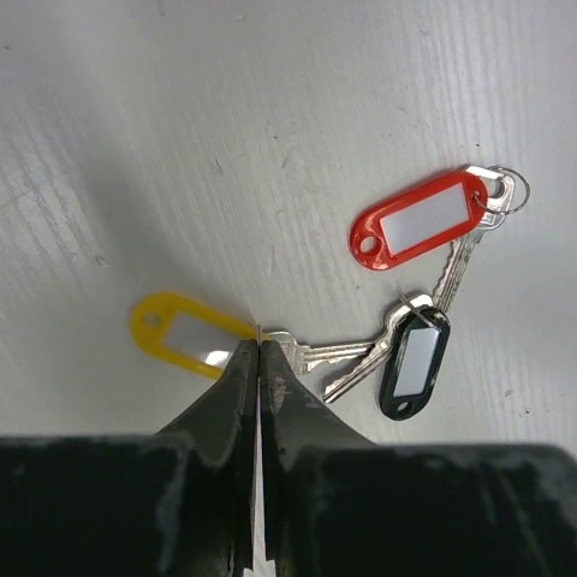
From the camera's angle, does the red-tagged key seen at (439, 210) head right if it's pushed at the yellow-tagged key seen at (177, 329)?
No
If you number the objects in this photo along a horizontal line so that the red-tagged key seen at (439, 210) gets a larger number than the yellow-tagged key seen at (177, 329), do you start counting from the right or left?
Left
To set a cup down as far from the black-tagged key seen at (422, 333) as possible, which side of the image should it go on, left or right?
Left
